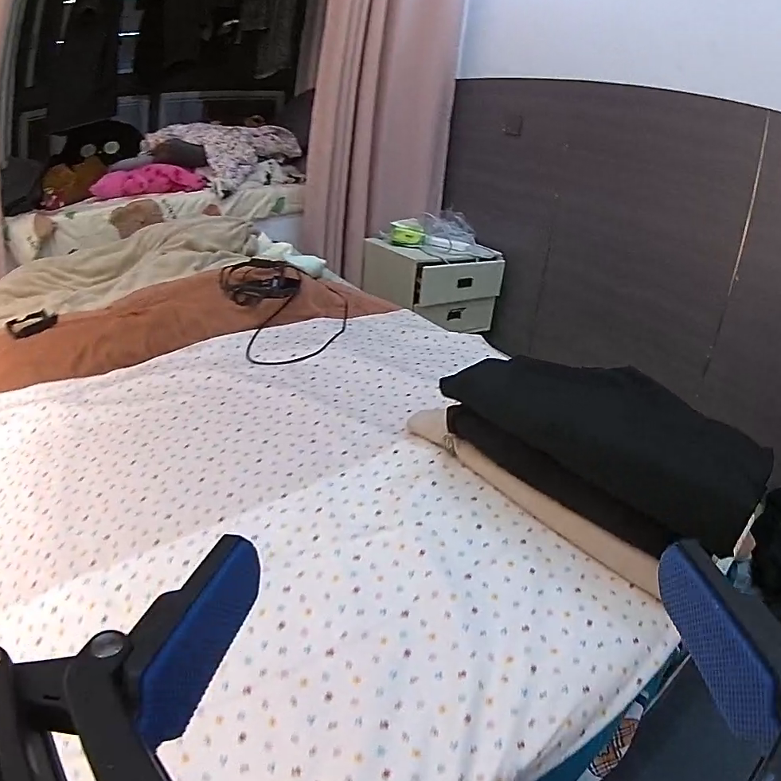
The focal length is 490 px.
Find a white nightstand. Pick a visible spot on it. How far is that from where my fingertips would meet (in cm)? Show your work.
Where the fingertips would meet: at (453, 528), depth ≈ 13.1 cm
White nightstand: at (455, 291), depth ≈ 176.6 cm
Forward = object depth - fingertip depth = 176.6 - 13.1 = 163.5 cm
Right of the fingertips ≈ 0.7 cm
Down from the fingertips ≈ -43.8 cm
Distance = √(forward² + right² + down²) = √(163.5² + 0.7² + (-43.8)²) = 169.3 cm
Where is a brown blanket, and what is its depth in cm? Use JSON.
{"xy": [168, 317], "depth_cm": 80.0}
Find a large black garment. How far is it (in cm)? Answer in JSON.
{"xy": [615, 427], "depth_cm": 48.0}
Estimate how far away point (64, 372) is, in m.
0.635
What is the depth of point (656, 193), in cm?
130.9
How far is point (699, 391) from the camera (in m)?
1.360
